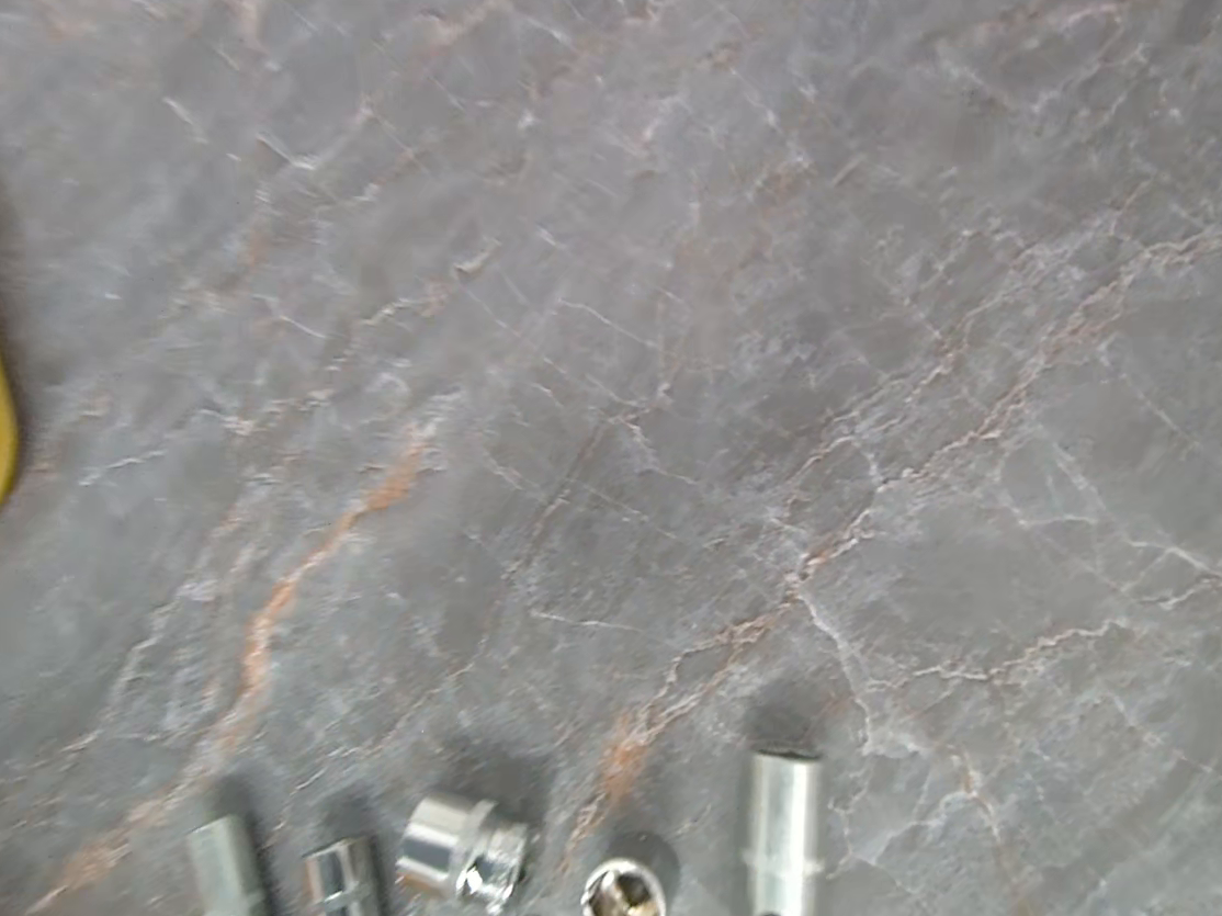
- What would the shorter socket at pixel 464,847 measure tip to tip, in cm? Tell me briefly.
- About 3.1 centimetres.
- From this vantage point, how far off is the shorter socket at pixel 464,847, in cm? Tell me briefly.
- 17.6 centimetres.
